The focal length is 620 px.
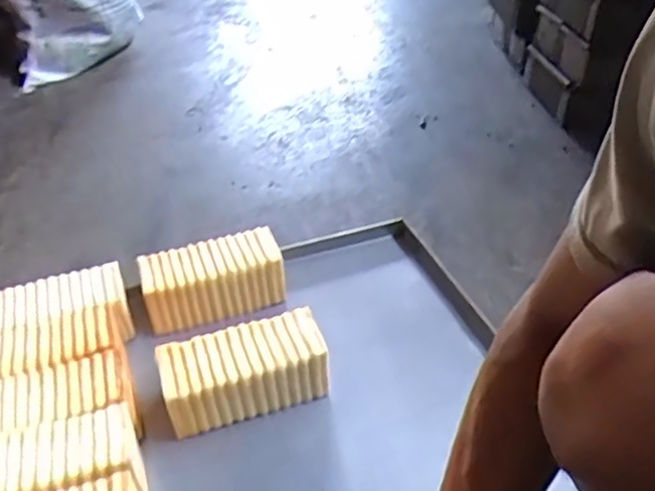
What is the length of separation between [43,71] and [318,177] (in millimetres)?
760

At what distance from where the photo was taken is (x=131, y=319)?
800mm

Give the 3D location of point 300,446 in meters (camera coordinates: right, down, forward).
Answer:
(-0.031, 0.228, 0.702)

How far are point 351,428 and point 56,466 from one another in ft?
1.05

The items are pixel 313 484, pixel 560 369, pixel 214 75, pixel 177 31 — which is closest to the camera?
pixel 560 369

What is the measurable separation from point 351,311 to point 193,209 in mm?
524

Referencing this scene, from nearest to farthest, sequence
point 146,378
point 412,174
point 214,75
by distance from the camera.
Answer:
point 146,378 → point 412,174 → point 214,75

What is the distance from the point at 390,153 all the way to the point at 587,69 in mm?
400

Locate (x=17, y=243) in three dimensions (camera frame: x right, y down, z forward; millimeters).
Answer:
(-608, -3, 1189)

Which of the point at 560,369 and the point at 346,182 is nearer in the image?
the point at 560,369

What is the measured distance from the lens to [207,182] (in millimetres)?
1236

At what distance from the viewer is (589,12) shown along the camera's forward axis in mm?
1118

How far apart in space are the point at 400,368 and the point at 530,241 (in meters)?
0.33

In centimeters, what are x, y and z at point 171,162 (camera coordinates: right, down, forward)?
(-29.4, -15.6, 115.3)

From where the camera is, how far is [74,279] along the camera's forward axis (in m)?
0.84

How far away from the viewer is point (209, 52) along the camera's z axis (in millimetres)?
1588

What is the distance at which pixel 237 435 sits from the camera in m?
0.71

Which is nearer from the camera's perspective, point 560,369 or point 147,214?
point 560,369

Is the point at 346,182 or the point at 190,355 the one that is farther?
the point at 346,182

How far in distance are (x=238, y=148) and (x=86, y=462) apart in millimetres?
767

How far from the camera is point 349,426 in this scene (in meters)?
0.73

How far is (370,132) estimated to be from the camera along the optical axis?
1283 millimetres

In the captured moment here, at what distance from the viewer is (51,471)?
1.963 ft
